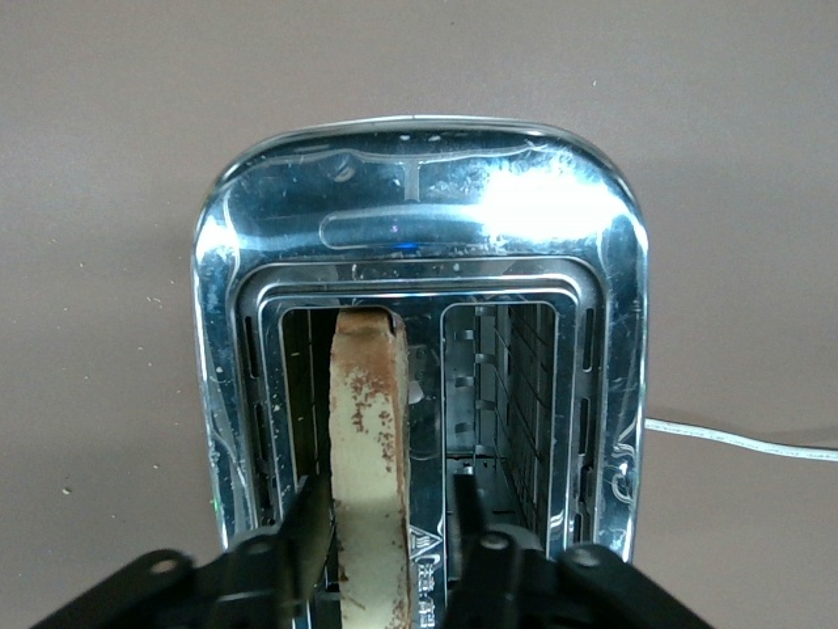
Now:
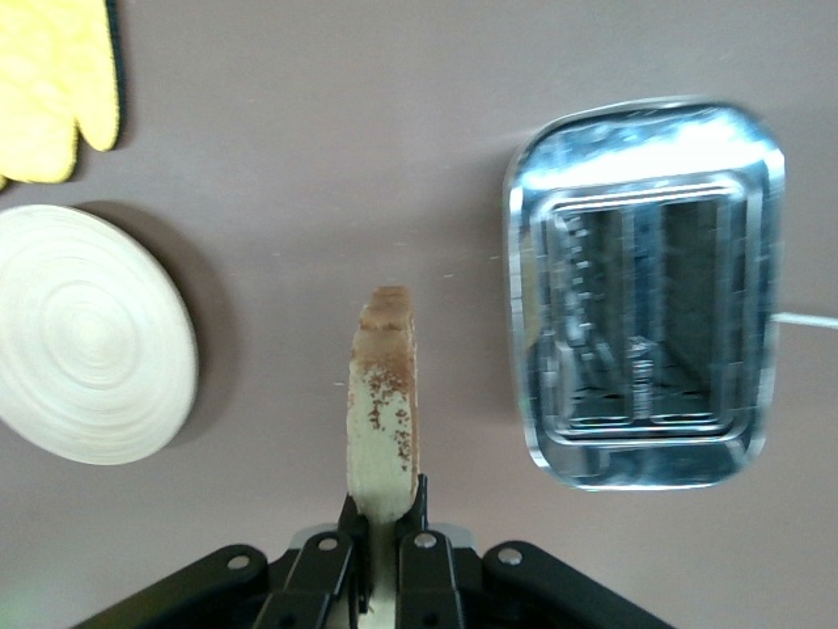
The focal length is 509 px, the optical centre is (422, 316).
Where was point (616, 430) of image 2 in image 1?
out of view
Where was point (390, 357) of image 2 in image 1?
moved
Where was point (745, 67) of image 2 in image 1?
[617, 101]
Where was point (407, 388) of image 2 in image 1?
moved
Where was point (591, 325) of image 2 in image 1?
hidden
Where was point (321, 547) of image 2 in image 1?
on the gripper
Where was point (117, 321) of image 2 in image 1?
out of view
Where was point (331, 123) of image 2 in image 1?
[42, 109]
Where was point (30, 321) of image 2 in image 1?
out of view
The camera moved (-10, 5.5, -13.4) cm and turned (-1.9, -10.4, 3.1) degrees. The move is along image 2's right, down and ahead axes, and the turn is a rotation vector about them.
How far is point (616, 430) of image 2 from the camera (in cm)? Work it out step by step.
Same point in image 1: out of view, so can't triangulate
Depth ~ 33.7 cm
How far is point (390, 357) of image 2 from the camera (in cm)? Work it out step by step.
Same point in image 1: it moved, so can't triangulate
Depth ~ 13.1 cm
